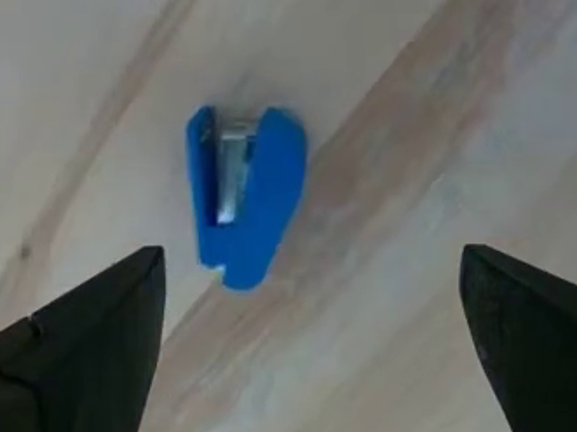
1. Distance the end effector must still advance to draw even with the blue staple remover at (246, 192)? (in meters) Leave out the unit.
0.026
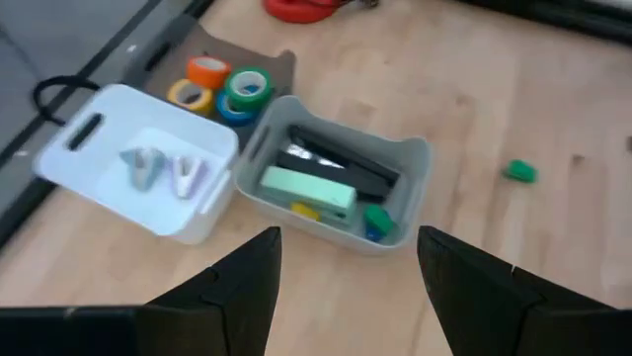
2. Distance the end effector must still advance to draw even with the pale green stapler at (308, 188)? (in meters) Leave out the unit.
0.251
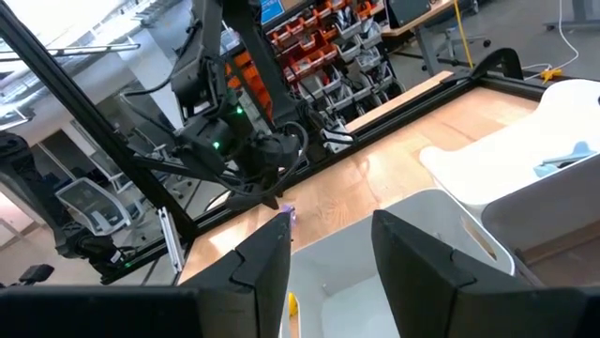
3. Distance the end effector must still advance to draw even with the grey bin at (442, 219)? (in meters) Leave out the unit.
0.189
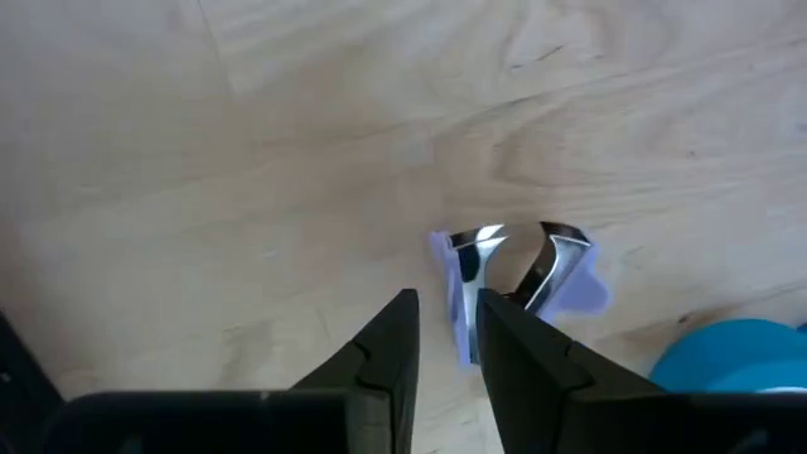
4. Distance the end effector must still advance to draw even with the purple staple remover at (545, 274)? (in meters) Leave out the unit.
0.027
